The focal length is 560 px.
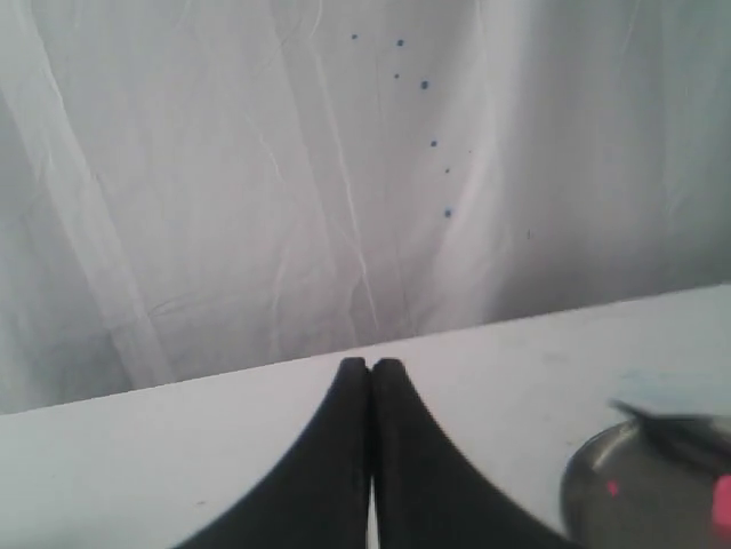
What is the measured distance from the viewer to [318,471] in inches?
2.97

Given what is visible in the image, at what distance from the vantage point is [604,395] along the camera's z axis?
60.7 centimetres

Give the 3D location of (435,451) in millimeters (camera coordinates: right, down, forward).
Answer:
(10, 29, 81)

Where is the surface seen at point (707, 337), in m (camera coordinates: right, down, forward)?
(0.413, 0.107, 0.683)

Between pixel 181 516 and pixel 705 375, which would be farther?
pixel 705 375

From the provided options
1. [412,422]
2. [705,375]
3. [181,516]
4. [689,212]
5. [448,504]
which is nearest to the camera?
[448,504]

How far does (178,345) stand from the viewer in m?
0.801

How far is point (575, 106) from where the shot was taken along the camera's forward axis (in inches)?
28.39

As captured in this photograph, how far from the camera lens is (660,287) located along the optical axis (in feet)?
2.791

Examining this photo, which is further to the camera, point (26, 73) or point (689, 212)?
point (689, 212)

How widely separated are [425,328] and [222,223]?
1.090 feet

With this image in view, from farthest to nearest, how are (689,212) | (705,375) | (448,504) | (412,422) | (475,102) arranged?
(689,212)
(475,102)
(705,375)
(412,422)
(448,504)

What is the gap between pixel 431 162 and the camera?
0.732m

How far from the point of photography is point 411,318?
82.7 centimetres

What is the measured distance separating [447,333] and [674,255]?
0.358 meters

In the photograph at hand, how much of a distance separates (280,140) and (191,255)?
0.197 m

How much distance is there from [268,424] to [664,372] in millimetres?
445

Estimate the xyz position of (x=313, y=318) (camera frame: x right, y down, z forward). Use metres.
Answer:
(-0.072, 0.100, 0.808)

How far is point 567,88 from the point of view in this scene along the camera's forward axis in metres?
0.710

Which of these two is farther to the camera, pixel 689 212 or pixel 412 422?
pixel 689 212

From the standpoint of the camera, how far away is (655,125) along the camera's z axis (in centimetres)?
74.2

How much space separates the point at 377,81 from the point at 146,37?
26.7cm

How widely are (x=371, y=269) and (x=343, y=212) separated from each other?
95 mm
